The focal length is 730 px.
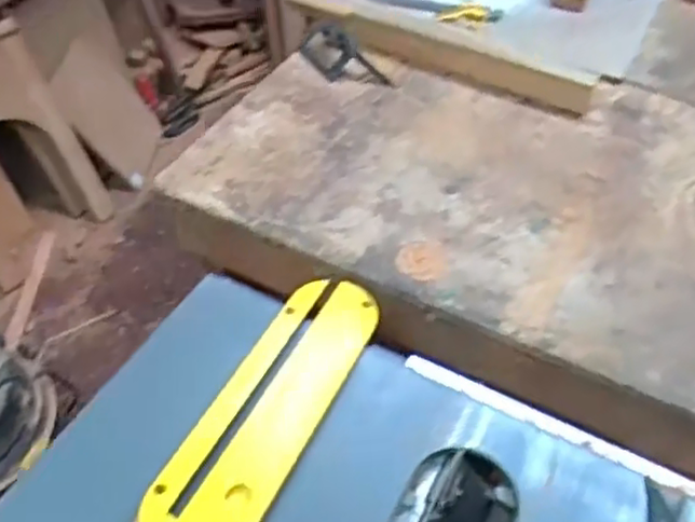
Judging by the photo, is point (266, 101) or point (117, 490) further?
point (266, 101)

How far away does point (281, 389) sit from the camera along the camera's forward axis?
695 mm

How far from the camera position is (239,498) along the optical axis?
61.9cm

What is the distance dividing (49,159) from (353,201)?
1.55 meters

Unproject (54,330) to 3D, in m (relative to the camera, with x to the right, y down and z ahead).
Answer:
(-0.787, 0.187, 1.962)

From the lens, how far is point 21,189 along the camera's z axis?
2176 mm

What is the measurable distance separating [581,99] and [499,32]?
34.3 centimetres

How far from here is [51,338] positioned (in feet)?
6.35

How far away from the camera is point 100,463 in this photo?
0.63 meters

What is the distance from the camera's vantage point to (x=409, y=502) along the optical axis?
658 mm

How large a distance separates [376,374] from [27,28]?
1.82 m

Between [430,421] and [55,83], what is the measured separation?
1901mm

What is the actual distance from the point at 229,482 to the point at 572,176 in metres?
0.67

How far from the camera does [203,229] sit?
3.178 ft

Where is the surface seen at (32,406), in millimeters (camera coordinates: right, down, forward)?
(-563, 260, 1307)

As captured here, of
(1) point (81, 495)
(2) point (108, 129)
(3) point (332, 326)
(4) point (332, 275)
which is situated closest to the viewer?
(1) point (81, 495)

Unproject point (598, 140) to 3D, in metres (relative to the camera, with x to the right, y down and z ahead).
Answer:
(0.389, -0.186, 1.130)

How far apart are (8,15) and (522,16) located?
1447 mm

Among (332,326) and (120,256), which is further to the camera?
(120,256)

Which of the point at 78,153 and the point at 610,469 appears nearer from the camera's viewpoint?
the point at 610,469

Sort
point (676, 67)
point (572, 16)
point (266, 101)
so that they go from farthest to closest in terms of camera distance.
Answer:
point (572, 16), point (676, 67), point (266, 101)

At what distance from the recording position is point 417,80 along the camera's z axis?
3.806ft

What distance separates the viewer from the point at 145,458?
644mm
